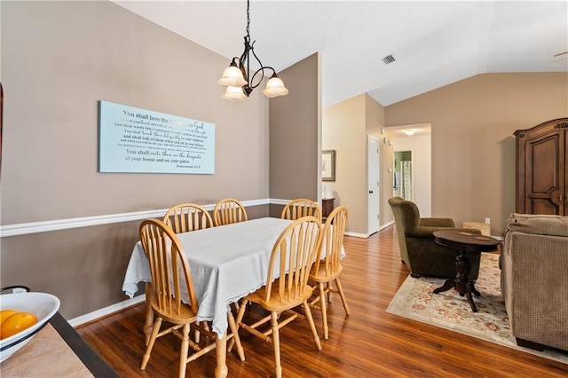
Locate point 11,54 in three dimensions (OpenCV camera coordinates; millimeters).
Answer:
(-1857, -915, 1881)

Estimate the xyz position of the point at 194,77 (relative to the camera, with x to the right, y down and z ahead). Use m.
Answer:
(-0.98, -1.22, 3.04)

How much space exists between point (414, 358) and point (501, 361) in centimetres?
55

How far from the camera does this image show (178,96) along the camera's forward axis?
289 cm

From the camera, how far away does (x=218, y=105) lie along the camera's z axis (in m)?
3.31

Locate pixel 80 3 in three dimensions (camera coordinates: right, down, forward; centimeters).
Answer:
(-161, -146, 218)

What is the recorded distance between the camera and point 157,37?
2.69 meters

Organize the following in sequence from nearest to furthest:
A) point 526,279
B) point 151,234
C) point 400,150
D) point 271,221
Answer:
point 151,234 → point 526,279 → point 271,221 → point 400,150

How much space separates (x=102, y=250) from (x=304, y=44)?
306cm

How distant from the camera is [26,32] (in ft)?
6.36

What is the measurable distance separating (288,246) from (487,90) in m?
5.35

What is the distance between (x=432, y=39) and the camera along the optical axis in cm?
365

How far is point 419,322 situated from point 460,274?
29.9 inches

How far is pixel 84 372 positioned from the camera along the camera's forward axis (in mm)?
554

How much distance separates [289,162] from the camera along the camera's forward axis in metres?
3.85

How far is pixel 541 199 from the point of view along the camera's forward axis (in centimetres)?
418

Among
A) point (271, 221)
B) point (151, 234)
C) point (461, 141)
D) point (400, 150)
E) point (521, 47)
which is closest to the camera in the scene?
point (151, 234)

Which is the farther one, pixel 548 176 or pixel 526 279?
pixel 548 176

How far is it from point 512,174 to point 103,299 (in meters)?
6.32

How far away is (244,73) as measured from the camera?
7.13ft

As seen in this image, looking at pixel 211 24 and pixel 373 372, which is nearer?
pixel 373 372

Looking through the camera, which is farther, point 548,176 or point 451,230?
point 548,176

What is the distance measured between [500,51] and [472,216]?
288 cm
